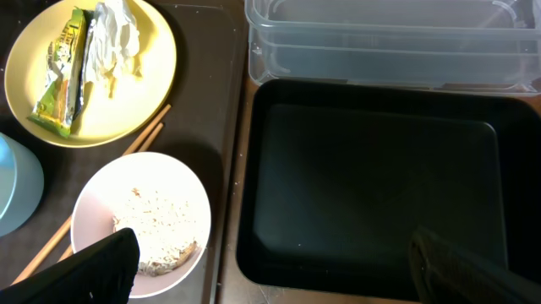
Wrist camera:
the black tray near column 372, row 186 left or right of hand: right
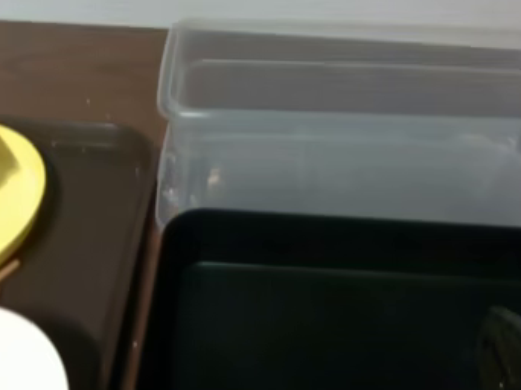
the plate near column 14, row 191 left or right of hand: left
